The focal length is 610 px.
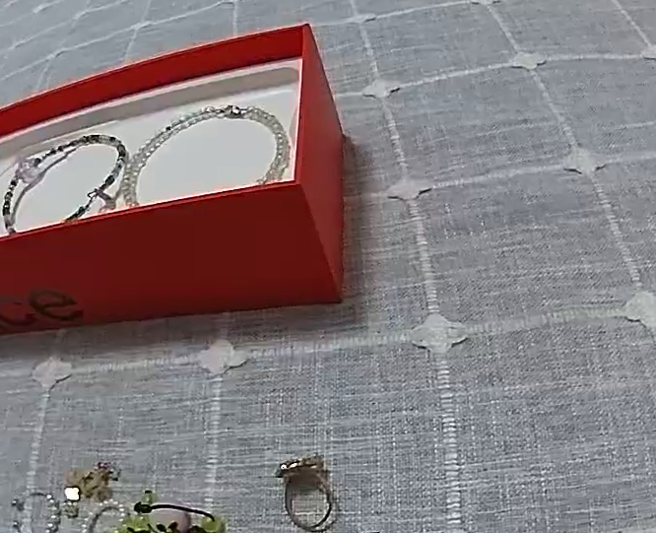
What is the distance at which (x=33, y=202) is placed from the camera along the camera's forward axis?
22.8 centimetres

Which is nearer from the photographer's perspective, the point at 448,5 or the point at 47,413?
the point at 47,413

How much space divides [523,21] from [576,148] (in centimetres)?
10.2

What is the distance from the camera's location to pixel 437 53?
288 mm

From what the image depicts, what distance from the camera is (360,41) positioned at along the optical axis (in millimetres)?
310

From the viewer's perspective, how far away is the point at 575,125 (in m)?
0.24

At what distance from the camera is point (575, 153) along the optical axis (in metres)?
0.23

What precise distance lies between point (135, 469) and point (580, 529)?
0.460 ft

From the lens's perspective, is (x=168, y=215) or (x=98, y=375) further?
(x=98, y=375)

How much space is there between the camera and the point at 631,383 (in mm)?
166

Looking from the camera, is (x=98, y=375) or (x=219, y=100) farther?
(x=219, y=100)

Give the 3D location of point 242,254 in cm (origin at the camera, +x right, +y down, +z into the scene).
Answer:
(-2.7, -0.4, 19.1)

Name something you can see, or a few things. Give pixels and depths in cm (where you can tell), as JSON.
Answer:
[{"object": "red box", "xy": [148, 278], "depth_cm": 20.2}, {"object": "gold ring", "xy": [307, 497]}]

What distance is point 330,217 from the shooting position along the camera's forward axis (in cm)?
20.4

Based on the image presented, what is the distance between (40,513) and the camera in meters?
0.18

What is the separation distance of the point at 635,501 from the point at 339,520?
0.280 ft

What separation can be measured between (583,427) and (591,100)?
151 millimetres

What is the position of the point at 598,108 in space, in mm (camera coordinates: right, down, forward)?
(120, -72, 242)
